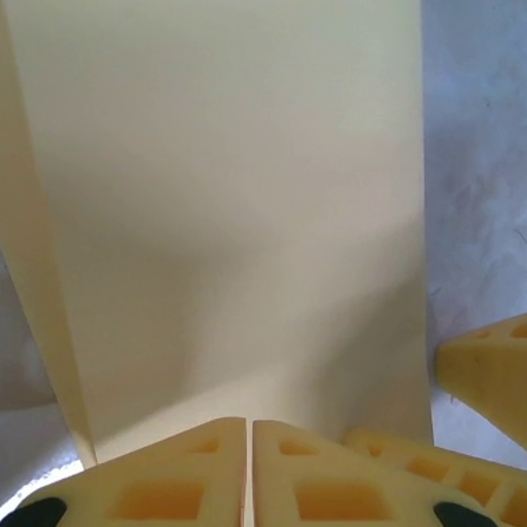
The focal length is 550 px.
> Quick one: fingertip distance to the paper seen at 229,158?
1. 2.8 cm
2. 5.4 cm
2
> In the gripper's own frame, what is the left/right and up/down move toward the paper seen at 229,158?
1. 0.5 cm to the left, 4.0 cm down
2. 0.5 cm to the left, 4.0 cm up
2
